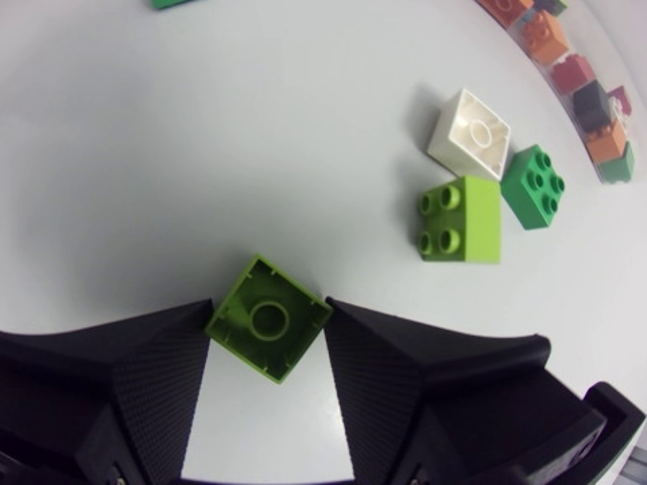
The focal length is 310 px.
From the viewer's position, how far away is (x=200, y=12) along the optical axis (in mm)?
117

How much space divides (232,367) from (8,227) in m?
0.134

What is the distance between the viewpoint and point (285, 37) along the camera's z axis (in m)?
0.125

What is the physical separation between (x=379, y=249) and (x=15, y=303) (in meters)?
0.178

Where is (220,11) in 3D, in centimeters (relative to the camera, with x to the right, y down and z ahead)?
(-4.8, -12.1, 12.0)

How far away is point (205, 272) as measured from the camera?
0.113 meters

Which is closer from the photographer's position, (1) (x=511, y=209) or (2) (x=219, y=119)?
(2) (x=219, y=119)

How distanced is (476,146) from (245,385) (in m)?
0.140

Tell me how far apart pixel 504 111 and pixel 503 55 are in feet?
0.170

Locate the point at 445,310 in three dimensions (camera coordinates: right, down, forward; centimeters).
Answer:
(5.8, 3.2, 13.3)

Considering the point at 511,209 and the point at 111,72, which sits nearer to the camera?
the point at 111,72

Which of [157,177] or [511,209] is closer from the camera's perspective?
[157,177]

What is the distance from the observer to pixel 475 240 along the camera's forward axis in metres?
0.103

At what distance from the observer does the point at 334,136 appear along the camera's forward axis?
0.127 meters

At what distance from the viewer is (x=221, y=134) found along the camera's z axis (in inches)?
4.61

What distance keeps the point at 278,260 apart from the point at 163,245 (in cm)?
4.7

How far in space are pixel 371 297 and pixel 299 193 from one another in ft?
0.170

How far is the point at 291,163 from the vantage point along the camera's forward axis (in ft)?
0.401

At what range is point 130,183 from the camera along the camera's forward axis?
10.8 centimetres

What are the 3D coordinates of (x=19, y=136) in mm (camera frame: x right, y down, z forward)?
(-157, -55, 94)

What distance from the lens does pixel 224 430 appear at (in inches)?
4.34
